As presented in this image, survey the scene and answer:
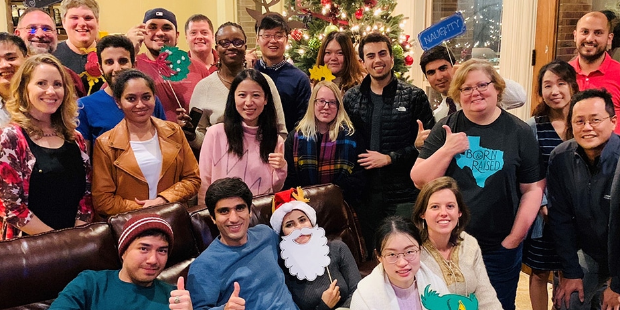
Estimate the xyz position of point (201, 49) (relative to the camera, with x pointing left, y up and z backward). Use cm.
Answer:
(73, 72, -425)

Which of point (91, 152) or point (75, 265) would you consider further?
point (91, 152)

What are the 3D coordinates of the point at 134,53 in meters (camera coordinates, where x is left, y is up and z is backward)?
(0.98, 0.57, -3.52)

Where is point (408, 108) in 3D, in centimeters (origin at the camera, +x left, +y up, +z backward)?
(-55, 26, -342)

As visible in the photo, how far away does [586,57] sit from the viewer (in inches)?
136

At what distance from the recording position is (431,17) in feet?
21.5

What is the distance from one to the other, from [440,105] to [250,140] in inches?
46.7

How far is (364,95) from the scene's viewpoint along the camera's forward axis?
3.49 metres

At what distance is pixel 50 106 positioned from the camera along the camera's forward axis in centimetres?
271

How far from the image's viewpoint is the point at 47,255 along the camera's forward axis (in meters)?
2.37

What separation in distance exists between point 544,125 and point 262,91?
1.46m

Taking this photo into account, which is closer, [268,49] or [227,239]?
[227,239]

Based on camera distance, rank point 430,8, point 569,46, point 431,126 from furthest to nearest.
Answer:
1. point 430,8
2. point 569,46
3. point 431,126

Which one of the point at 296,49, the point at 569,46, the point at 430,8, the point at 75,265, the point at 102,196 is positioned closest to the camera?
the point at 75,265

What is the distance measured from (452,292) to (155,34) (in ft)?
8.36

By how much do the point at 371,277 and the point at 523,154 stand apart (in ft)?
2.91

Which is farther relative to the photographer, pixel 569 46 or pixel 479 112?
pixel 569 46

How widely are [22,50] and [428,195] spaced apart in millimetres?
2311

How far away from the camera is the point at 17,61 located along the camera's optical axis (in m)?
3.31

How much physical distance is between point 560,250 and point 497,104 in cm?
75

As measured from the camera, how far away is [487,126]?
2.65 m

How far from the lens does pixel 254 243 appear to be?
266 cm

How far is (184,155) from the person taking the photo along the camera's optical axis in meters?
3.12
